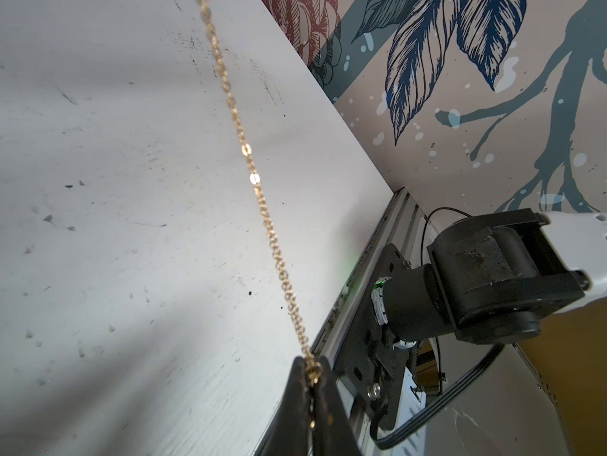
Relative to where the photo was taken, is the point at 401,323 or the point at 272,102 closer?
the point at 401,323

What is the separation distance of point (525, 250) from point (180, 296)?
0.240 metres

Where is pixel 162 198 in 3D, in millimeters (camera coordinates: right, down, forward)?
(-96, -19, 177)

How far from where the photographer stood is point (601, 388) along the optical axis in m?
0.533

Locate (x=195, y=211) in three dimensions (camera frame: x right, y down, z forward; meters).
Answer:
(-0.079, -0.011, 0.189)

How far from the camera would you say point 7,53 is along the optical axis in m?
0.151

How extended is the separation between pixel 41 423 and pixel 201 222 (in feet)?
0.385

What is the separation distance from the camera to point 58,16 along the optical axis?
0.182 meters

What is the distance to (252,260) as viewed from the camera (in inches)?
8.04

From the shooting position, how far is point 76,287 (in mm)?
128

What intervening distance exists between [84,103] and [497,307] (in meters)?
0.306

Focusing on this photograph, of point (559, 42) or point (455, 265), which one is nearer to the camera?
point (455, 265)

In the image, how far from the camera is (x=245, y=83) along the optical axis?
0.302m

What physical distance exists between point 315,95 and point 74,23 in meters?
0.309

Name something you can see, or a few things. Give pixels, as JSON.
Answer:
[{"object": "gold necklace", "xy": [253, 180]}]

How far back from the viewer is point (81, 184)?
14.8 cm

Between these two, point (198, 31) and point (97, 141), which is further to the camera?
point (198, 31)

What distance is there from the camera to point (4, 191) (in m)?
0.126
